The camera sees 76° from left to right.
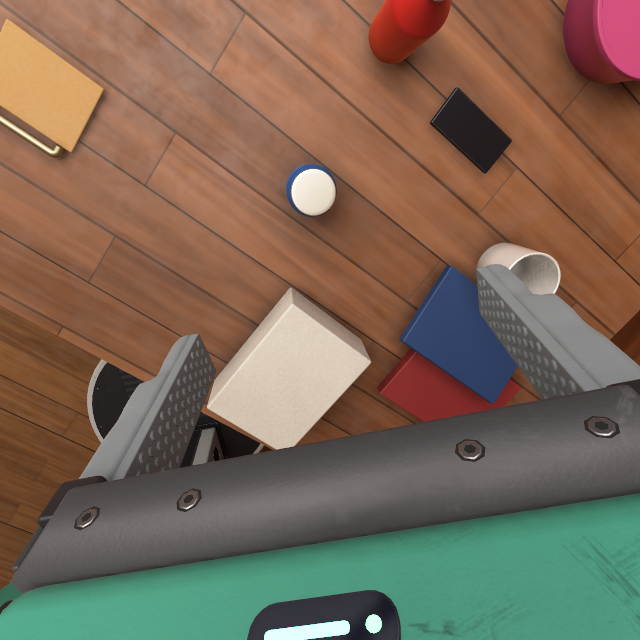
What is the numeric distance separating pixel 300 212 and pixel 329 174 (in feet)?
0.20

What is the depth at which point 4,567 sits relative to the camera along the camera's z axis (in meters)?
1.78

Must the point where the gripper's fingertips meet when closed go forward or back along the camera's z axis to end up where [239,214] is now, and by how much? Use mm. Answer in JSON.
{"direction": "forward", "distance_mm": 463}

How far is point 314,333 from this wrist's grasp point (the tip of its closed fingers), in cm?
44.8

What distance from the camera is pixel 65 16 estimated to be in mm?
521

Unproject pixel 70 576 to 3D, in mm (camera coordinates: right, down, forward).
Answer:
(-41, 43, 68)

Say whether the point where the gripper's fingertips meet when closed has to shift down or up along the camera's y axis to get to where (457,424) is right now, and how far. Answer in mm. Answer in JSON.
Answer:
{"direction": "down", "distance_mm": 18}

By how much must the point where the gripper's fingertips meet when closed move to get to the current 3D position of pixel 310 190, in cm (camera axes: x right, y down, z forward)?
(-1.9, -16.6, 35.4)

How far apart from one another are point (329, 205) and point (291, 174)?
2.88 inches

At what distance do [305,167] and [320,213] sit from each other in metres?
0.06

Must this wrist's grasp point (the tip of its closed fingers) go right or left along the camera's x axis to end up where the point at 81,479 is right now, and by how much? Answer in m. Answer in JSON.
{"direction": "left", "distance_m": 0.066}

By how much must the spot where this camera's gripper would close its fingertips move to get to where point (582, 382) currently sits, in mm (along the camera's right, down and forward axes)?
(52, 13, -73)

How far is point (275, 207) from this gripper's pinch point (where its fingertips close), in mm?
501

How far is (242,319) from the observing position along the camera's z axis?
0.69 meters

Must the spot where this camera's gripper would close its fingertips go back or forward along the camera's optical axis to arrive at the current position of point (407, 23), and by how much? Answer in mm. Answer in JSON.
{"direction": "forward", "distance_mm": 274}

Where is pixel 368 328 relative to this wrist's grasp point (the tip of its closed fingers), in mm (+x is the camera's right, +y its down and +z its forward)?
(78, 14, 551)

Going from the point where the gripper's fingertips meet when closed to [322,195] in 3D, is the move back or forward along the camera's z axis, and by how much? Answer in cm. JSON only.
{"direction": "forward", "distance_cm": 35.8}

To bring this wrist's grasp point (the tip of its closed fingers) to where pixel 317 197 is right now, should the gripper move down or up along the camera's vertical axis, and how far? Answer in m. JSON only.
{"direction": "up", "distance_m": 0.158}

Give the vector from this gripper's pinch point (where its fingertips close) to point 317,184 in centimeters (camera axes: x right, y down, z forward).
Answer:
(-1.0, -17.3, 35.3)

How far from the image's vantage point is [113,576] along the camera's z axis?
6.6cm
